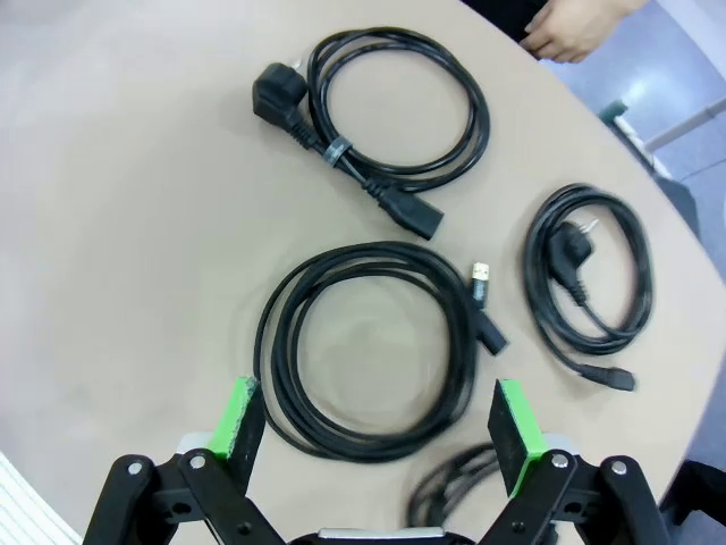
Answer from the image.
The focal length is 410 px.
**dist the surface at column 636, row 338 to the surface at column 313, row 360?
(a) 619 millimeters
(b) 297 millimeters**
b

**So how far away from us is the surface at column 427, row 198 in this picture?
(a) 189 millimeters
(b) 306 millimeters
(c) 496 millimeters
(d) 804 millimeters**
b

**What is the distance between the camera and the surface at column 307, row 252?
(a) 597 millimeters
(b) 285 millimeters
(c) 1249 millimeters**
b

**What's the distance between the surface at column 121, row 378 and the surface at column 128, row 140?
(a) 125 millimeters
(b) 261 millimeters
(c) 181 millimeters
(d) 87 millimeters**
c

